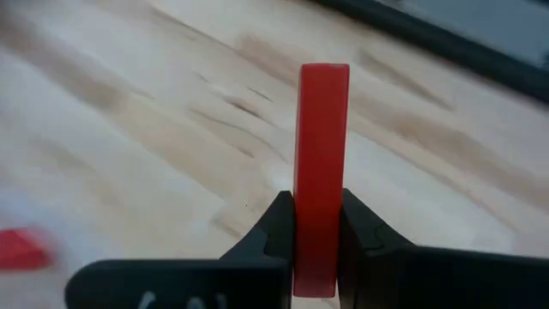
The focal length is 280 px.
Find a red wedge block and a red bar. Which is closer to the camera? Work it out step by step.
Red wedge block: pixel (23, 256), depth ≈ 20.7 cm
Red bar: pixel (321, 130), depth ≈ 8.9 cm
Depths: 8.9 < 20.7
Closer: red bar
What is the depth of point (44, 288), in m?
0.221
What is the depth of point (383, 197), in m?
0.233
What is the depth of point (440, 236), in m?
0.220
